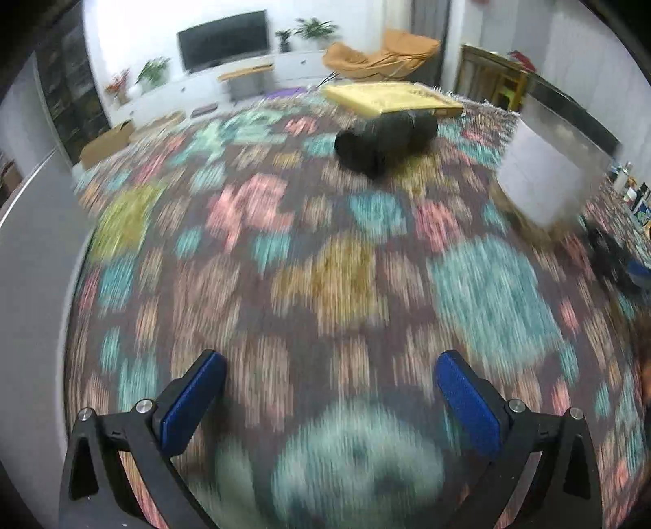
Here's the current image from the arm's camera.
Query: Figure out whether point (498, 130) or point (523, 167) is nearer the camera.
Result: point (523, 167)
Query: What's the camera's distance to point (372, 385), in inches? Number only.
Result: 4.1
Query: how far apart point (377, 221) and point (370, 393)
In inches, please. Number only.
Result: 4.2
